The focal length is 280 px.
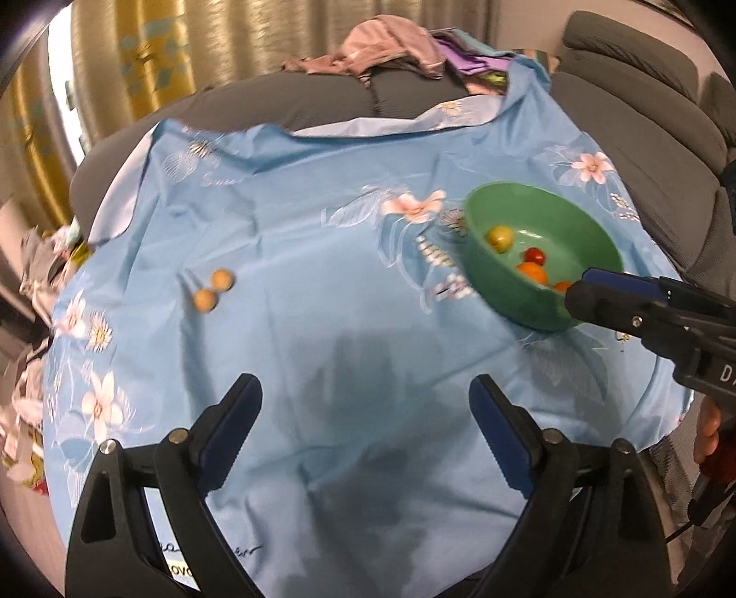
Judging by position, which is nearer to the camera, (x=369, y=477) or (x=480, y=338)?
(x=369, y=477)

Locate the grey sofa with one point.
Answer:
[644, 106]

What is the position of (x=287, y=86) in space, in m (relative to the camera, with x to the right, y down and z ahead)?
(-0.178, -0.471, 0.468)

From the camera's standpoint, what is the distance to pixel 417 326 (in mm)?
275

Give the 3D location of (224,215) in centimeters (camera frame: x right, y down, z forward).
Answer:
(-20.7, -12.2, 35.5)

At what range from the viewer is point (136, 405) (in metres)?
0.207

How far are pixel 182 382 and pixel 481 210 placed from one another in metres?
0.374

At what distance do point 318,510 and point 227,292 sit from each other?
0.839 ft

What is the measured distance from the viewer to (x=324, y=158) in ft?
1.740

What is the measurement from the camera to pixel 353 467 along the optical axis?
7.32 inches

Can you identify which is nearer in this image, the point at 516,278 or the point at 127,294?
the point at 516,278

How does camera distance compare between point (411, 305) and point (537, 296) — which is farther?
point (411, 305)

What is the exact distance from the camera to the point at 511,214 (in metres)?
0.338

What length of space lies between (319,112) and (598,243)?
576 millimetres

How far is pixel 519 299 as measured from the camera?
0.757 feet

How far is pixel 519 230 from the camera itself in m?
0.347

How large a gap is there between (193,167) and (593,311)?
63.3cm

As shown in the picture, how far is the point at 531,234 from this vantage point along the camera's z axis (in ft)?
1.134
